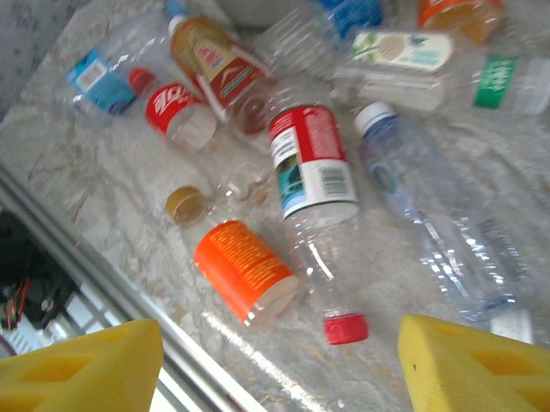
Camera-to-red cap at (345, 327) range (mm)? 240 mm
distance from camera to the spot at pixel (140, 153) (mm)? 424 mm
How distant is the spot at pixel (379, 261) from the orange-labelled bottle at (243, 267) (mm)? 116 mm
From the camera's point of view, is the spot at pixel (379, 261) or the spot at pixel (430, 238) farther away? The spot at pixel (379, 261)
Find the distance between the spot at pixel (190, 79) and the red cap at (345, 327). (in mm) 288 mm
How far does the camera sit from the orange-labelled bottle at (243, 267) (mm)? 264 mm
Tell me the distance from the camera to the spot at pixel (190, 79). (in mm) 356 mm
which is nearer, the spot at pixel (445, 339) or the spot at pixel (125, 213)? The spot at pixel (445, 339)
